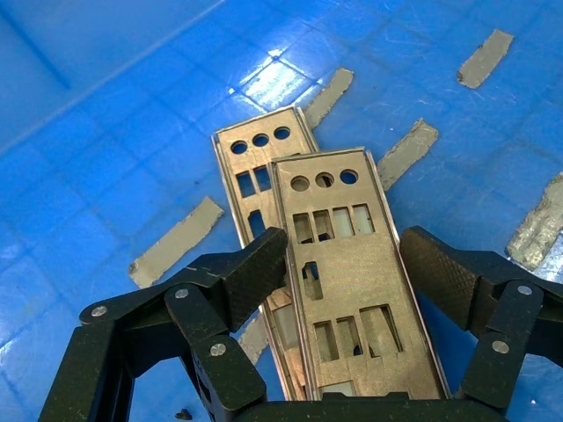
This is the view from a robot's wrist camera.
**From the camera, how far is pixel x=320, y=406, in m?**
0.072

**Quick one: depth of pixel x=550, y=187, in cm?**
19.8

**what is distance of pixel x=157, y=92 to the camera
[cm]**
27.5

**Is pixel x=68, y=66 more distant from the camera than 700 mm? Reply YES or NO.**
NO

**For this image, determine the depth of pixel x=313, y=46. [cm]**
28.0

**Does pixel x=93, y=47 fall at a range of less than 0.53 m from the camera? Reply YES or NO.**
YES

